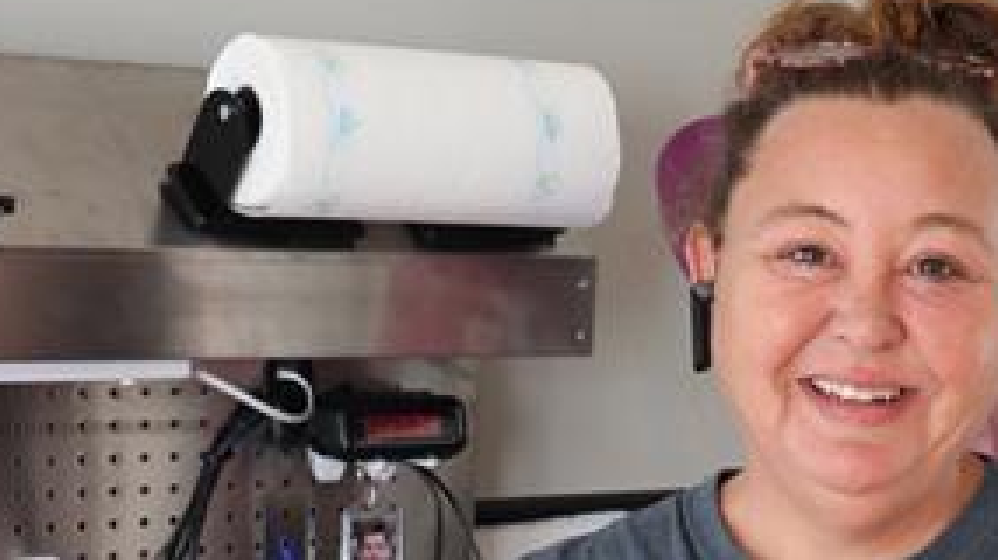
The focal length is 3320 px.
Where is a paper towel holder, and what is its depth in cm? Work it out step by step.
Position in the image: (229, 166)
Opposite edges: (173, 162), (551, 243)
Size in the image = sqrt((551 - 173)**2 + (243 - 162)**2) = 387 px
True size ~ 27.3 cm
Distance = focal length * true size / size in the image = 3320 * 27.3 / 387 = 234.2 cm
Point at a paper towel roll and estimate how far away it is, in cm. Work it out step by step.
Position in the image: (421, 134)
Opposite edges: (208, 89), (618, 155)
Size in the image = sqrt((618 - 208)**2 + (155 - 89)**2) = 415 px
True size ~ 29.5 cm
Distance = focal length * true size / size in the image = 3320 * 29.5 / 415 = 236.0 cm
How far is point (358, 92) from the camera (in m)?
2.316
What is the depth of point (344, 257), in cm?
239.6
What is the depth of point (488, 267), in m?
2.474
